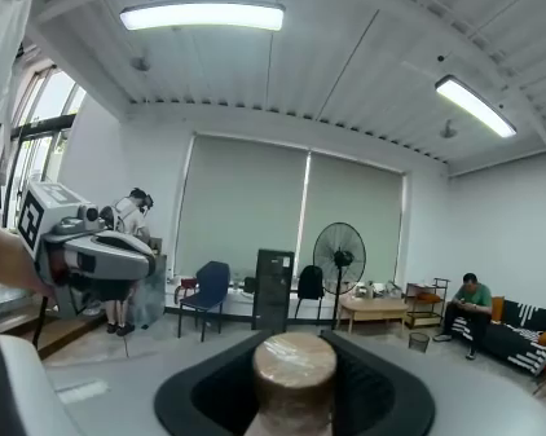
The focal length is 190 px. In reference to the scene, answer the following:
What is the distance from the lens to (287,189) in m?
2.923

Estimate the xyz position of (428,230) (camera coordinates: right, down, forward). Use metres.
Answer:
(2.712, 0.180, 2.782)

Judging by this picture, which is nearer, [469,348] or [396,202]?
[469,348]

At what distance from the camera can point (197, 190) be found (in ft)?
9.322

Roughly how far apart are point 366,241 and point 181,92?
3.536 m

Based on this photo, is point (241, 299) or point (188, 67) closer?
point (188, 67)

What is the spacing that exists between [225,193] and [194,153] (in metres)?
0.804

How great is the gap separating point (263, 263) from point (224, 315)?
3.636 ft

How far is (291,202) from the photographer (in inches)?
114.62

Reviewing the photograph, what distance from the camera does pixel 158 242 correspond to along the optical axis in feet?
8.114

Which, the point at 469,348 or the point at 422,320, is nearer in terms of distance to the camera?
the point at 469,348

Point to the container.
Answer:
(293, 393)

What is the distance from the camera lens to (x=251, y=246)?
2816mm

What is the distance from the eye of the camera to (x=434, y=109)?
177.6 centimetres

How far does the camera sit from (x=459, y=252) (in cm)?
246.7

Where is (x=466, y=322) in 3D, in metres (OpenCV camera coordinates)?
(2.538, 1.360, 1.621)

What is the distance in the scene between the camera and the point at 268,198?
113.95 inches

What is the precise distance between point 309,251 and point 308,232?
29.6 centimetres
